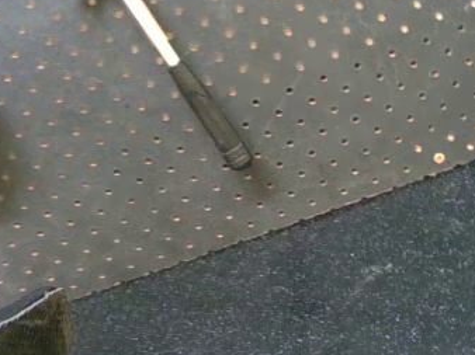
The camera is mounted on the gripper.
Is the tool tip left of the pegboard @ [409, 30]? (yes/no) Yes.
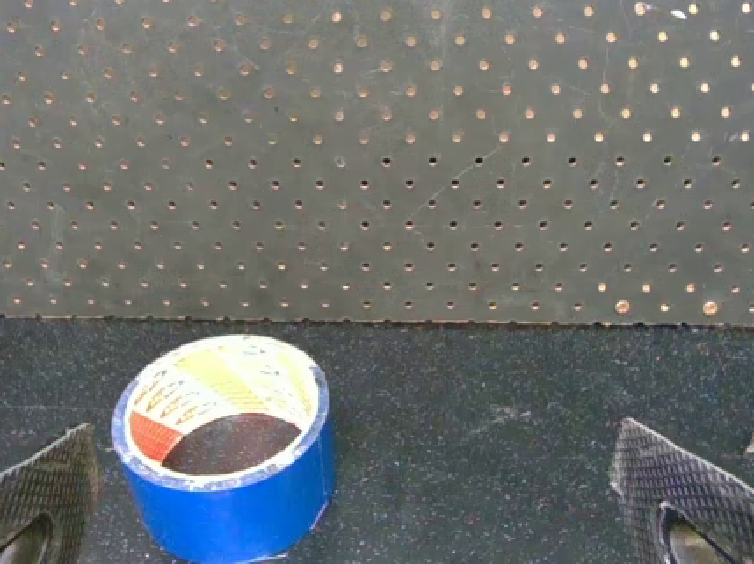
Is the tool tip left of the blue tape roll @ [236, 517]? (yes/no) No.
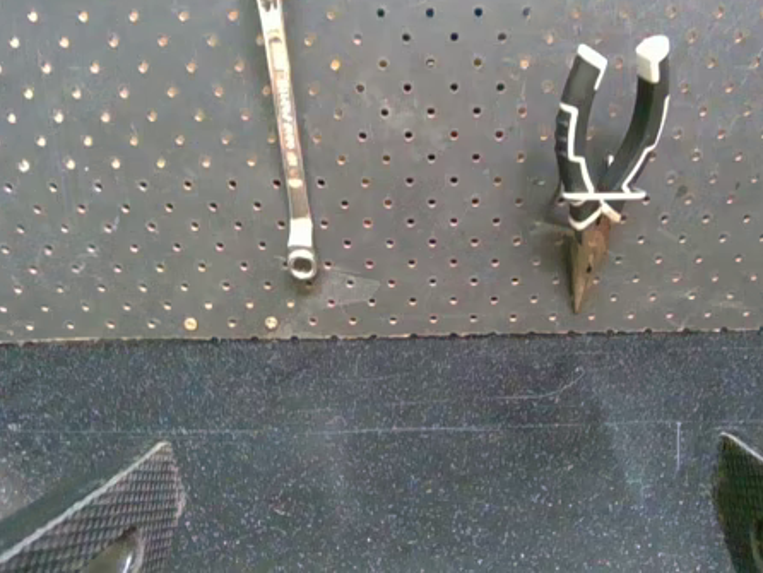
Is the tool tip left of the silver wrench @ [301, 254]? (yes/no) No.
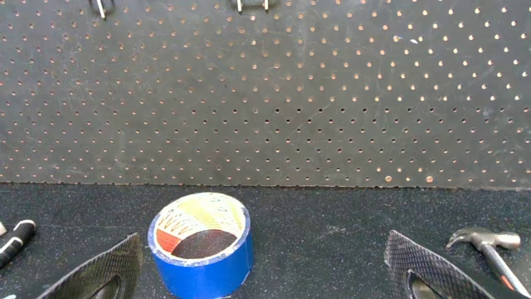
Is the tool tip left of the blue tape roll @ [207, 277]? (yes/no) No.
